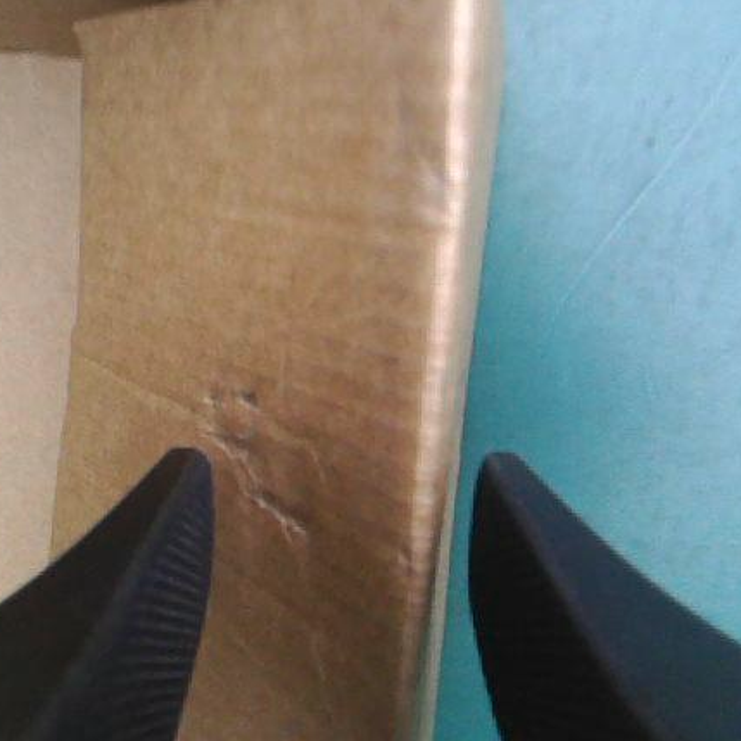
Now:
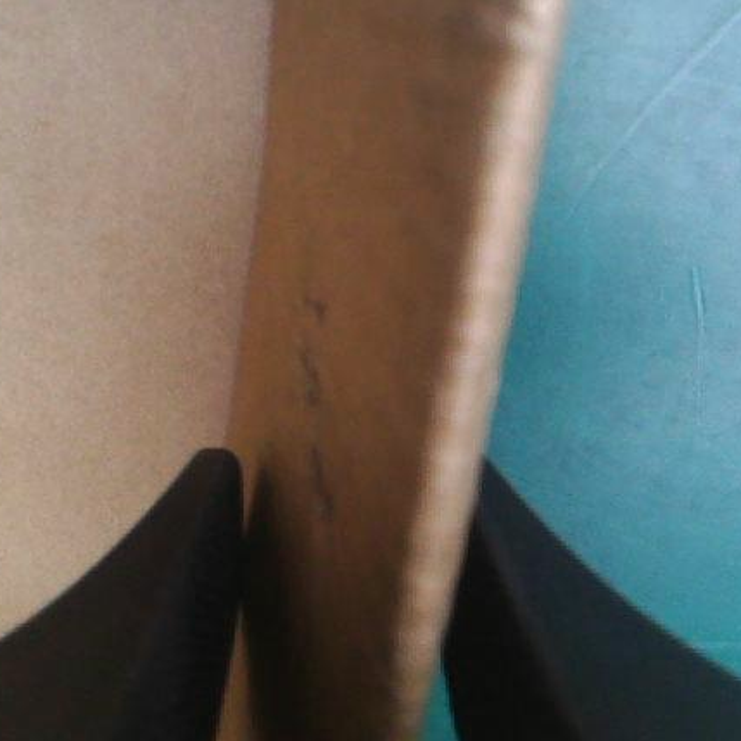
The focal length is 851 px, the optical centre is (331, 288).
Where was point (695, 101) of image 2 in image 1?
[629, 244]
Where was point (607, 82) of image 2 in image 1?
[564, 234]
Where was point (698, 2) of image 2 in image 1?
[623, 177]
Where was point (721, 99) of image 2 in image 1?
[647, 242]
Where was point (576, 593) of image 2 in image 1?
on the gripper
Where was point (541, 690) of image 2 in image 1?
on the gripper
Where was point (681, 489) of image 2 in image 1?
[658, 547]
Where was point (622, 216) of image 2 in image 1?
[587, 331]
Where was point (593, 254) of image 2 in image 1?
[568, 360]
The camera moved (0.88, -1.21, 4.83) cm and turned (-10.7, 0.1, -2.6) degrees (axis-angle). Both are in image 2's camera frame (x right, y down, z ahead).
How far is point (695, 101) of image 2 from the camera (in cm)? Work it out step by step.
Match in image 1: (629, 244)
Lens distortion: small
Corrected for the turn = (629, 244) rotated by (10.7, -0.1, 2.6) degrees = (641, 95)
Disparity in x = 641 − 695 = -54 px
Pixels from centre = 641 − 331 = 310 px
Depth = (focal length × move right − pixels from centre × move ahead) ÷ disparity = (851 × 0.88 − 310 × 4.83) ÷ (-54) = (748.88 − 1497.3) ÷ (-54) = -748.42 ÷ (-54) = 13.9 cm
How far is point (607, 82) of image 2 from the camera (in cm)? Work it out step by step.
Match in image 1: (564, 234)
Lens distortion: small
Corrected for the turn = (564, 234) rotated by (10.7, -0.1, 2.6) degrees = (575, 82)
Disparity in x = 575 − 607 = -32 px
Pixels from centre = 575 − 331 = 244 px
Depth = (focal length × move right − pixels from centre × move ahead) ÷ disparity = (851 × 0.88 − 244 × 4.83) ÷ (-32) = (748.88 − 1178.52) ÷ (-32) = -429.64 ÷ (-32) = 13.4 cm
